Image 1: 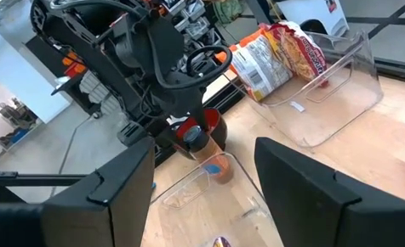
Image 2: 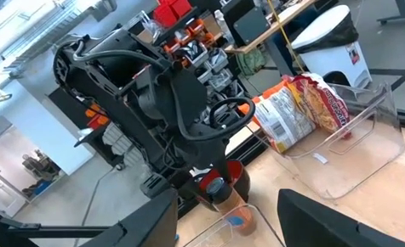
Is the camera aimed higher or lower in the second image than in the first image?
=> higher
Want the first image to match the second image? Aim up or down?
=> up
